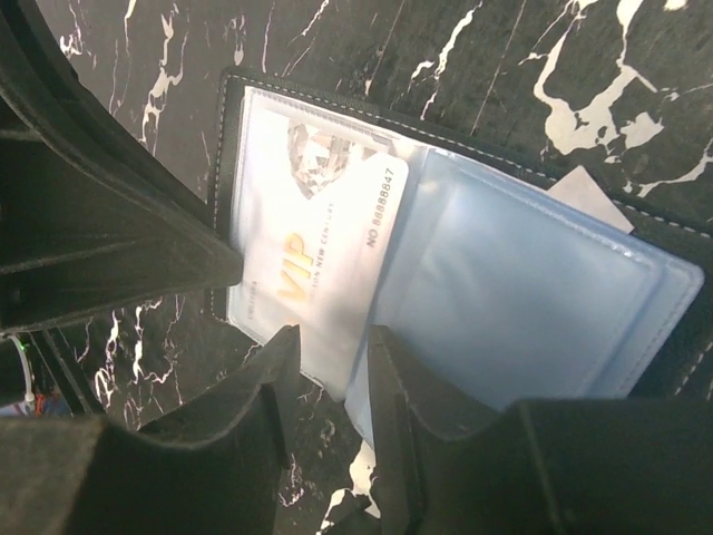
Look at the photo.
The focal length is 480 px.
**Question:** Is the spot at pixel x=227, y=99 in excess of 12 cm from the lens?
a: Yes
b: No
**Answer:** a

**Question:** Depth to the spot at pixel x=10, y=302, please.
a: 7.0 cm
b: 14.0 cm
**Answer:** b

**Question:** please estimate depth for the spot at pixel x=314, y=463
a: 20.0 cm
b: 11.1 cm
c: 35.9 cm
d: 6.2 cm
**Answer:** a

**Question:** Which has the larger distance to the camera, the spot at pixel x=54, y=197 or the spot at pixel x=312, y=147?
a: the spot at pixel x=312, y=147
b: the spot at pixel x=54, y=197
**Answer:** a

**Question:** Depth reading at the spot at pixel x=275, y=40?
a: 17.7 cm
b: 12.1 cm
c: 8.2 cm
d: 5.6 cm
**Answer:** a

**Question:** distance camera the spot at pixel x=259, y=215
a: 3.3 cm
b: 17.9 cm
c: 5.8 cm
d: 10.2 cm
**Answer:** b

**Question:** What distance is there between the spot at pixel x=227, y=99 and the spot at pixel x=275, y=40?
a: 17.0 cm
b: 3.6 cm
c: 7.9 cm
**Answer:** b

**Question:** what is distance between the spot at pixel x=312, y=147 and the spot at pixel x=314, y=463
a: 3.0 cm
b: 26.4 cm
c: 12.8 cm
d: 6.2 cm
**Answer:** c

